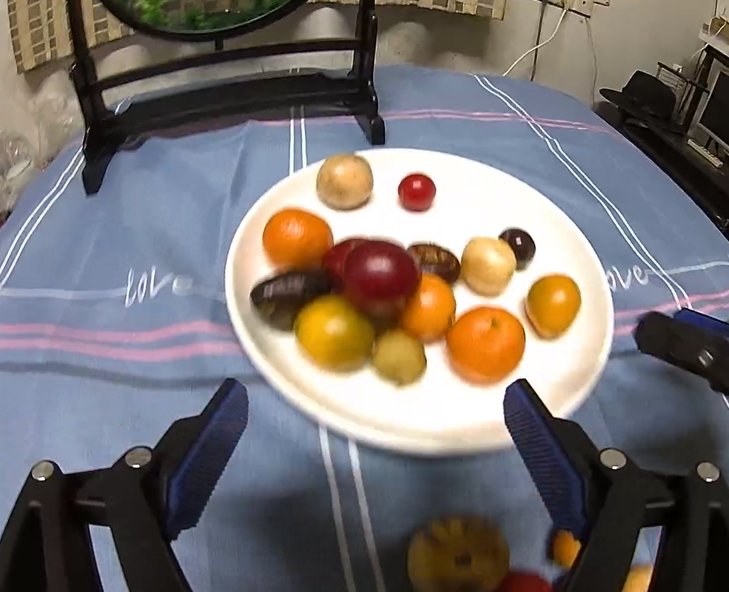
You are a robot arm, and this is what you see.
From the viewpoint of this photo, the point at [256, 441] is 177mm away.
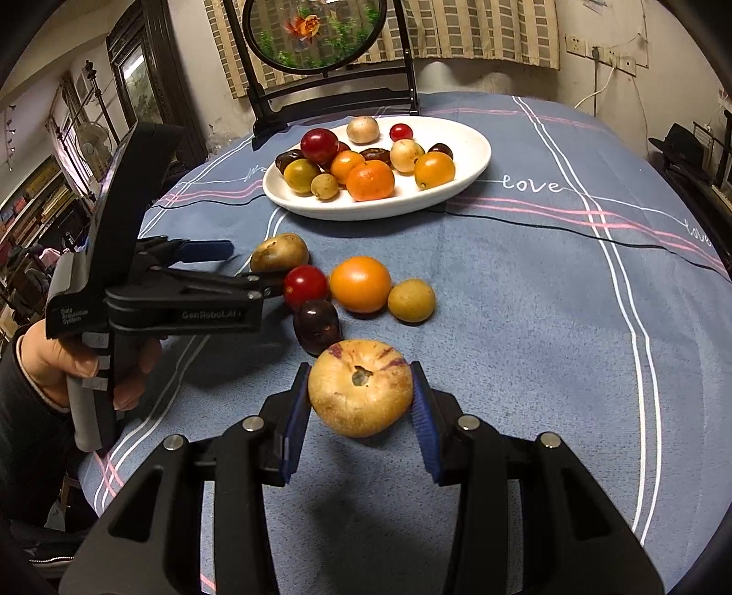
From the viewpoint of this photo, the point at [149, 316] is 100mm away.
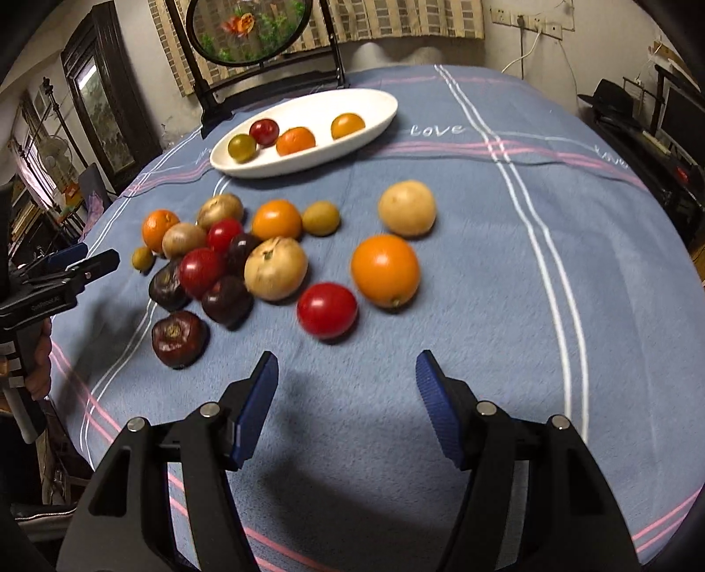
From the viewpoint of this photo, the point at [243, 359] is 148mm away.
